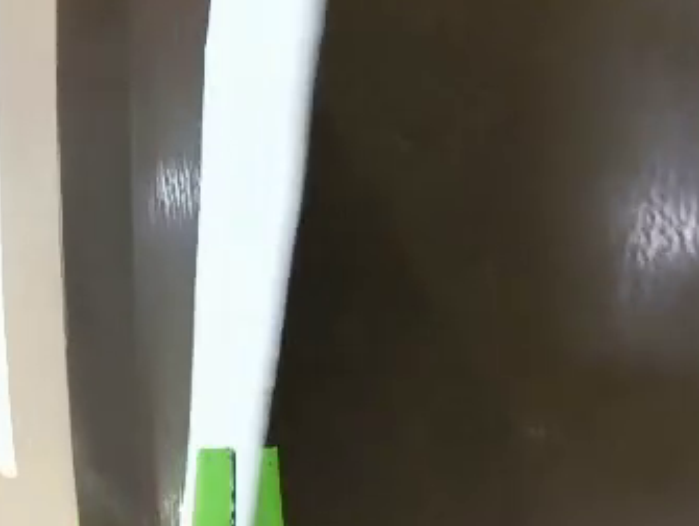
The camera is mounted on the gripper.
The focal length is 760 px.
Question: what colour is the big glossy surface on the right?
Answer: It's dark brown.

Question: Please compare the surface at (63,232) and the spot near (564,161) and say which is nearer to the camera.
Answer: spot near (564,161)

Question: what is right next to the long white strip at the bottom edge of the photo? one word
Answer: Gripper

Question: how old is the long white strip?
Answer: can't tell from the photo

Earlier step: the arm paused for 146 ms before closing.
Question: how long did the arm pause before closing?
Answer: It paused for 146 ms.

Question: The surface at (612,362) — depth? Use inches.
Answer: 8.0

